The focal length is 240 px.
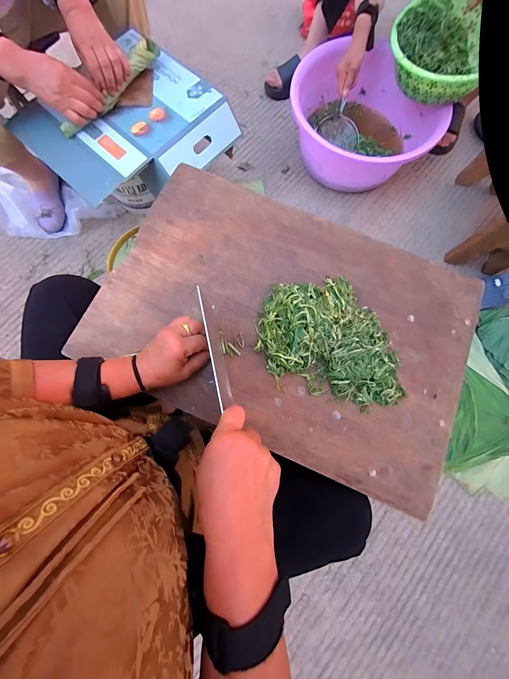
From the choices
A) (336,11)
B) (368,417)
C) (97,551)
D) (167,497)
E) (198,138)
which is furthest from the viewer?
(336,11)

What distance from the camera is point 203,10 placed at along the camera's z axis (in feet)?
3.608

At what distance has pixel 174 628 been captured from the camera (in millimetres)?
162

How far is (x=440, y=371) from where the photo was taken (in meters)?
0.382

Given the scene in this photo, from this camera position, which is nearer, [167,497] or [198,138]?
[167,497]

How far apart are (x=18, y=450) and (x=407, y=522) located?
89.8 cm

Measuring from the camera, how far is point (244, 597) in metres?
0.175

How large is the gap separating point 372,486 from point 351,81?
1075 millimetres

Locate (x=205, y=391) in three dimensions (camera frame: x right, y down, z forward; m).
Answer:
(-0.075, 0.079, 0.370)

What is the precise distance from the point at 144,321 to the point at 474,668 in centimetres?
116.6

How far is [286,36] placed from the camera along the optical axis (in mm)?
984

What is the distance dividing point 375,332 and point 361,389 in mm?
94

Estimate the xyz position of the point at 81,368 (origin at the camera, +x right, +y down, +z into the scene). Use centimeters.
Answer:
(-20.7, 3.5, 29.2)

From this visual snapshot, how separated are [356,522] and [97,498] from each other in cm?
36.3

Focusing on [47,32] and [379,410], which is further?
[47,32]

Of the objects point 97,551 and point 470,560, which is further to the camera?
point 470,560

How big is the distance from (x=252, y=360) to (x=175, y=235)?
0.845ft

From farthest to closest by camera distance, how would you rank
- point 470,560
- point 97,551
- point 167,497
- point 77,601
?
point 470,560 → point 167,497 → point 97,551 → point 77,601

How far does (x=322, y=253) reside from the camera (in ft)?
1.383

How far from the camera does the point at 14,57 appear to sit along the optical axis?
0.489 m

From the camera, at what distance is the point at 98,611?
0.450ft

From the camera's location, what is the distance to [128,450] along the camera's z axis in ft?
0.794

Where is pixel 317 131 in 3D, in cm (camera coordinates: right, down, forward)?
(19.9, -65.9, 77.1)
